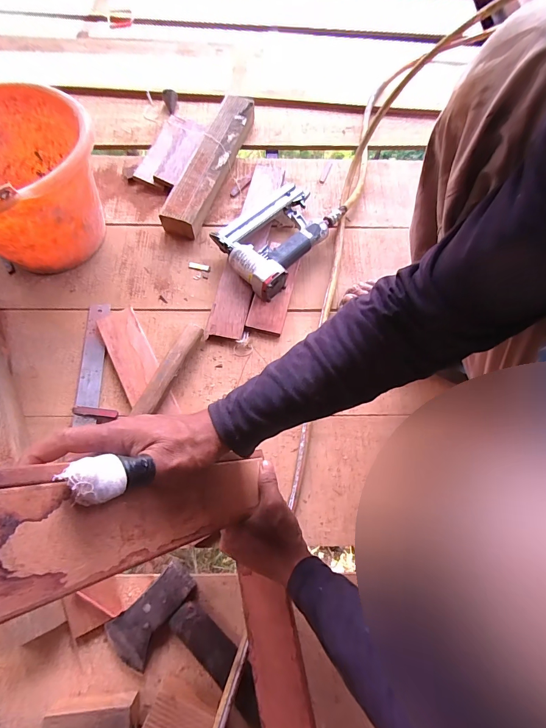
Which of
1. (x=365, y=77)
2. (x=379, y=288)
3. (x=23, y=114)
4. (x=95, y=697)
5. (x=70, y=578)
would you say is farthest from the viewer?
(x=365, y=77)

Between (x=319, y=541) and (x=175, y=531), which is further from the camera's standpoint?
(x=319, y=541)

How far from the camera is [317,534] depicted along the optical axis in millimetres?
500

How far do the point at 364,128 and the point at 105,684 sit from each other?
110.2 cm

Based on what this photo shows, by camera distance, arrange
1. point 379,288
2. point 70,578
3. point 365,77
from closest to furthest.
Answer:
point 70,578 → point 379,288 → point 365,77

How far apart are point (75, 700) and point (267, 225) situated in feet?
2.510

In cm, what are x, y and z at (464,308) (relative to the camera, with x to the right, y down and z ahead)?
(14.5, -4.2, 25.9)

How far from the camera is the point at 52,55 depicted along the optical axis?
927 mm

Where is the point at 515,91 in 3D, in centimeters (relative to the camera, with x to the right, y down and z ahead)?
(15.0, -16.9, 21.2)

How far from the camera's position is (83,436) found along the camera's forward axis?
0.858 ft

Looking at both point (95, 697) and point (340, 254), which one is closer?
point (95, 697)

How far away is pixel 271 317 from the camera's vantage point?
2.013 ft

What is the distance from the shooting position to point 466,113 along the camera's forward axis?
245 millimetres

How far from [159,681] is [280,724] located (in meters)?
0.160

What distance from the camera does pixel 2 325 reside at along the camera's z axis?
614mm

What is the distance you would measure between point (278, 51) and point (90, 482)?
1270mm

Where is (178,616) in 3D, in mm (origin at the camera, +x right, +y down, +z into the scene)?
(-122, 325, 441)

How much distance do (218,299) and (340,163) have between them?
450 mm

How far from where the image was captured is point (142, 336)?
601mm

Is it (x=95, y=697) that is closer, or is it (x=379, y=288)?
(x=379, y=288)

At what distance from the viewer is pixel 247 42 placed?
0.970 m

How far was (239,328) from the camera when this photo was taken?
23.68 inches

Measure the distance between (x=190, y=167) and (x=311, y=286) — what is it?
1.157 feet
